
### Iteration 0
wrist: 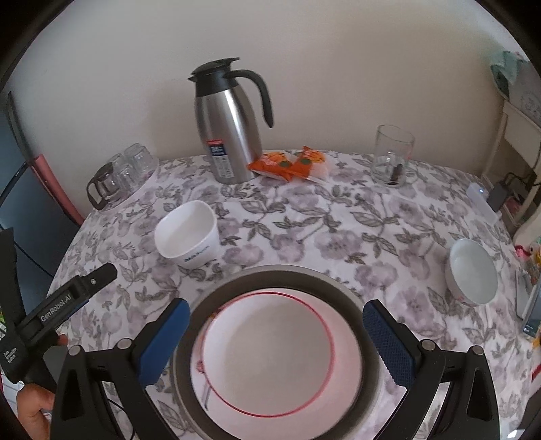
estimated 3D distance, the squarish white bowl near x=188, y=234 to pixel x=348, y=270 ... 0.30 meters
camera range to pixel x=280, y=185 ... 0.43 meters

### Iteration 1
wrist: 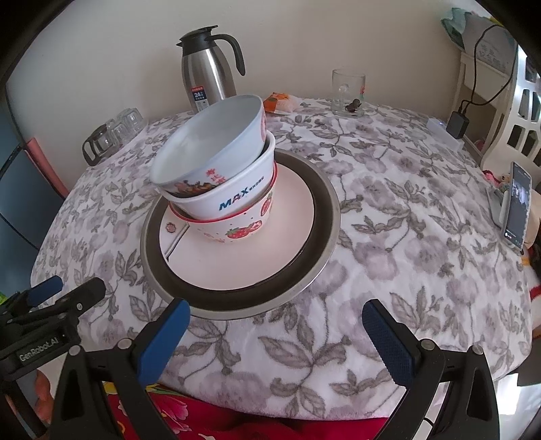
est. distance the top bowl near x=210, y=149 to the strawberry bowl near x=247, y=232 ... 0.09 meters
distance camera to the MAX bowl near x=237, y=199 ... 0.16 meters
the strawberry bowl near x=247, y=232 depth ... 0.20 meters
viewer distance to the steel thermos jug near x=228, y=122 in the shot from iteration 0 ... 0.35 meters
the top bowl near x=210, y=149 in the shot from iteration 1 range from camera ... 0.18 meters
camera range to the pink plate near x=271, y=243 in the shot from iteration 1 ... 0.20 meters
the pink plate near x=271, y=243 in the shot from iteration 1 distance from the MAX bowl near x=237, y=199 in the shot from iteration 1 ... 0.06 meters
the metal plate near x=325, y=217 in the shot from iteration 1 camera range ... 0.20 meters
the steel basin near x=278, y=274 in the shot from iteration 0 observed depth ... 0.24 meters
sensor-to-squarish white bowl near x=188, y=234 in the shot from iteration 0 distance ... 0.38 meters
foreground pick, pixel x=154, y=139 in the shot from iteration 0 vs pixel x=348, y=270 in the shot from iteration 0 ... pixel x=348, y=270 in the shot from iteration 0
